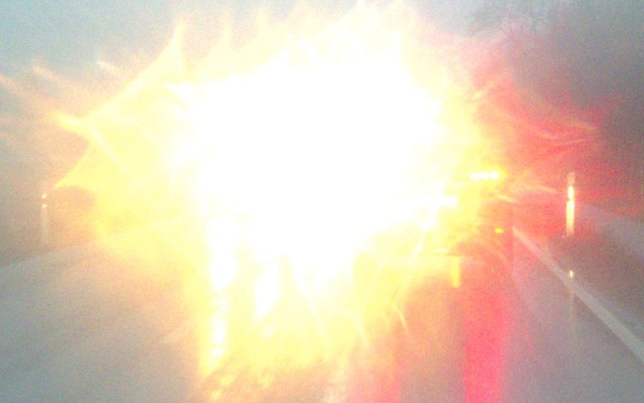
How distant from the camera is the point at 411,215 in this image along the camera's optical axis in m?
25.4

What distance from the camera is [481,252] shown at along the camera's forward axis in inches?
999

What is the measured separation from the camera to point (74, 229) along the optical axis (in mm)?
40433

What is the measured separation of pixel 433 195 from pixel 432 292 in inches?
40.3

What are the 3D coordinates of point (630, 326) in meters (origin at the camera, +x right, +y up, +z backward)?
(2.51, -1.01, -19.78)

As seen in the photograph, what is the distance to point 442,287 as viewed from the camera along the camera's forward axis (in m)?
25.6

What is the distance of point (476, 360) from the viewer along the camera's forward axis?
1001 inches

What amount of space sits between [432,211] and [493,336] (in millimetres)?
1446

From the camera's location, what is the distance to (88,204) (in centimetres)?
4042

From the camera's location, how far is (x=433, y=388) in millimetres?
25406

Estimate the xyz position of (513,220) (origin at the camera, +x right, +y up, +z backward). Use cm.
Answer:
(200, -20, -2539)

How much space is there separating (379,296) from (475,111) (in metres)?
2.18

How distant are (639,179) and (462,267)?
14658 millimetres

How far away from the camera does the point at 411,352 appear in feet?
83.7

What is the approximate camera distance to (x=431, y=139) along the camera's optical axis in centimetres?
2545

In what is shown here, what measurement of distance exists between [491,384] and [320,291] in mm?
2039

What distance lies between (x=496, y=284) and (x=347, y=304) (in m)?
1.57

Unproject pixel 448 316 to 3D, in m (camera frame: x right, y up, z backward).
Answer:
(1.32, -1.19, -25.44)
